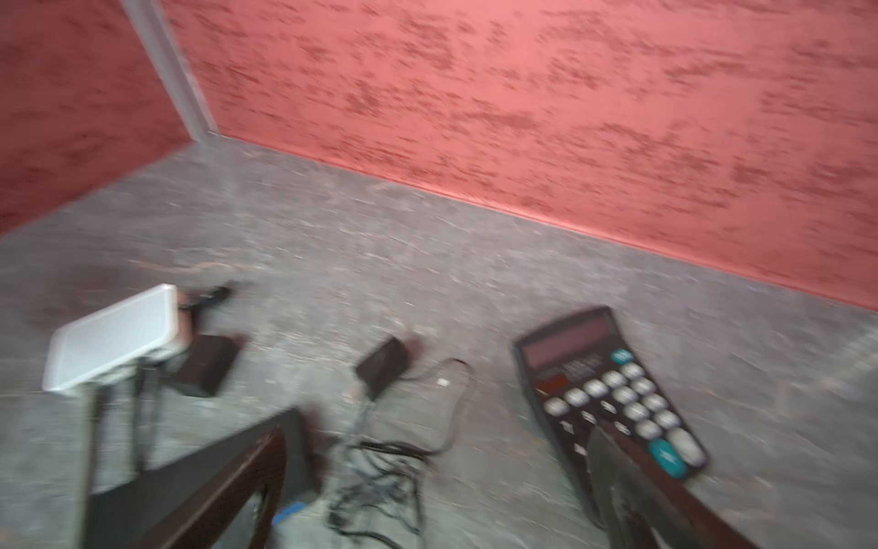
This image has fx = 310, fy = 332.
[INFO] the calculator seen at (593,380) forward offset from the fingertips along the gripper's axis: 15 cm
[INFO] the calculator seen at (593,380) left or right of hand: Right
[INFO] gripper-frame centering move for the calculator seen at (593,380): Right: 15 cm and down: 13 cm
